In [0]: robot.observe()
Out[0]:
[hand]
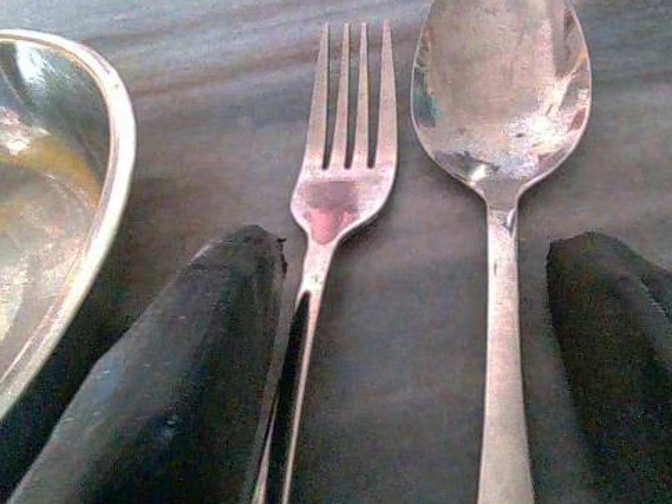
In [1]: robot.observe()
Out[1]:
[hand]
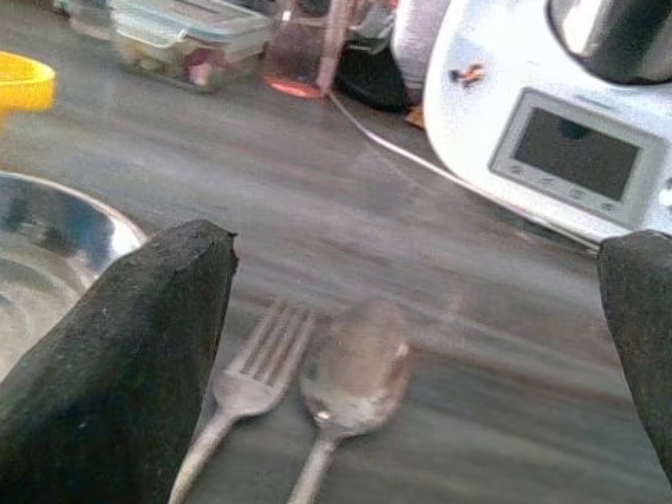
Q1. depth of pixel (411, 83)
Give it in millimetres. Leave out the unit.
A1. 617

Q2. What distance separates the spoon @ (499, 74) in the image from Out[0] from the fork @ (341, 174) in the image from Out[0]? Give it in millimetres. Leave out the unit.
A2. 43

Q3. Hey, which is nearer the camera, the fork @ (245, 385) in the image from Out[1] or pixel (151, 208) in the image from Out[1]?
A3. fork @ (245, 385) in the image from Out[1]

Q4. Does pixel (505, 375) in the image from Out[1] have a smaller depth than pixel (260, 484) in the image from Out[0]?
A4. no

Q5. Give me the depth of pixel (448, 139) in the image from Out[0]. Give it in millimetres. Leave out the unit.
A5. 120

